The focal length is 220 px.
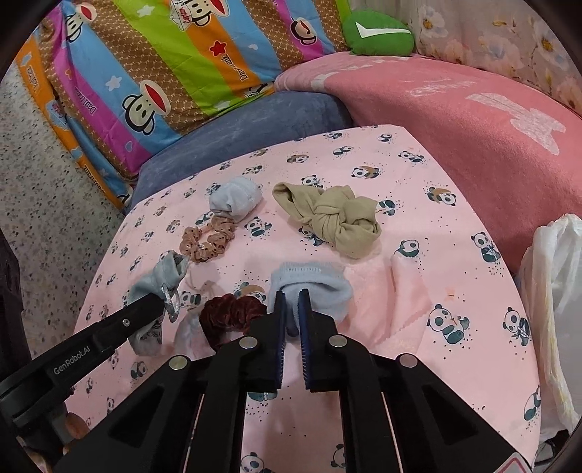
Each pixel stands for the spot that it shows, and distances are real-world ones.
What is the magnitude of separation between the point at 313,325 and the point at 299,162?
279mm

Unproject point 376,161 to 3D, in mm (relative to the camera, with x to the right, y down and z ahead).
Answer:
(112, -111, 271)

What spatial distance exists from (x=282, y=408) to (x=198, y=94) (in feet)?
3.119

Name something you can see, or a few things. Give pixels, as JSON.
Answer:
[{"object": "pale-blue knit sock", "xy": [309, 287]}]

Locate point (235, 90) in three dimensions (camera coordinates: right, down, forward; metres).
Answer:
(-0.229, -0.624, 0.732)

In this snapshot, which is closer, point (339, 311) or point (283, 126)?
point (339, 311)

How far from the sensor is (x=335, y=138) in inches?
13.65

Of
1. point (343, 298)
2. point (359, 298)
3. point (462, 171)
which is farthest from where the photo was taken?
point (462, 171)

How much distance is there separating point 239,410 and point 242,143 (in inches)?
23.64

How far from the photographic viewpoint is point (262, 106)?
696 millimetres

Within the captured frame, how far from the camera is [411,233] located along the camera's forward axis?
188 millimetres

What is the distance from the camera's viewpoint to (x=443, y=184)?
0.212 metres

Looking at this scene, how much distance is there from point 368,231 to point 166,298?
0.501 ft

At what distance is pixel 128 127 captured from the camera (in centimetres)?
59.6

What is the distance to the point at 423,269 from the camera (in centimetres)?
16.3

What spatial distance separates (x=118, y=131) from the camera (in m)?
0.576

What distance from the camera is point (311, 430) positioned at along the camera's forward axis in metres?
0.114

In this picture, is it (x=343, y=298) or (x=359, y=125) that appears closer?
(x=343, y=298)
